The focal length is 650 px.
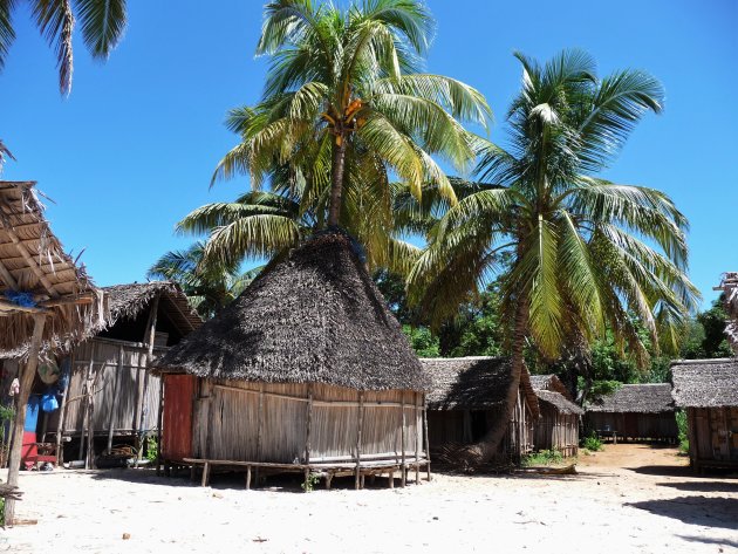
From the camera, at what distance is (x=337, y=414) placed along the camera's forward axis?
1309 centimetres

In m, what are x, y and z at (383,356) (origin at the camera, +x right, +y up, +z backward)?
(0.31, -1.69, -13.70)

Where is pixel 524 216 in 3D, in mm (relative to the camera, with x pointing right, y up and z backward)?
(4224, 1658, -17578)

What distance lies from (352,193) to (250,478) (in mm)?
7780

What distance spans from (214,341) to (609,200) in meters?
9.91

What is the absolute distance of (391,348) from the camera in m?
14.2

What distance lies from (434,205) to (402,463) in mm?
7398

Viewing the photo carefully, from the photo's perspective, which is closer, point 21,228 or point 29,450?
point 21,228

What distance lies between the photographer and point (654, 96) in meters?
15.6

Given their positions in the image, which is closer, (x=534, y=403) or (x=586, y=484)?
(x=586, y=484)

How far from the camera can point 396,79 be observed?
550 inches

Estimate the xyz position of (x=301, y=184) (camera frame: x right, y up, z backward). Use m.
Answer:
(-1.91, 2.63, -18.36)

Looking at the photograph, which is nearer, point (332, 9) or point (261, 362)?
point (261, 362)

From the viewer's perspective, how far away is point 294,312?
13469mm

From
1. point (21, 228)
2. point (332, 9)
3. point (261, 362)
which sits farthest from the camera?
point (332, 9)

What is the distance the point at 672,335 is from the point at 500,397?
5.22m

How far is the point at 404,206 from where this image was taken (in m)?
18.2

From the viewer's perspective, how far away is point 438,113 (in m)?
13.7

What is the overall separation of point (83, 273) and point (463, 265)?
11585 millimetres

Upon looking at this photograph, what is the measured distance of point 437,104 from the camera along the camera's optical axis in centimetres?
1374

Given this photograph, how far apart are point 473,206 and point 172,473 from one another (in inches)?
367

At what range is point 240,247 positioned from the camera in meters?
15.5

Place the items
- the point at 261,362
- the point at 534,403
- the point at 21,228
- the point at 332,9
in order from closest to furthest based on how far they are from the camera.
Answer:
the point at 21,228 < the point at 261,362 < the point at 332,9 < the point at 534,403
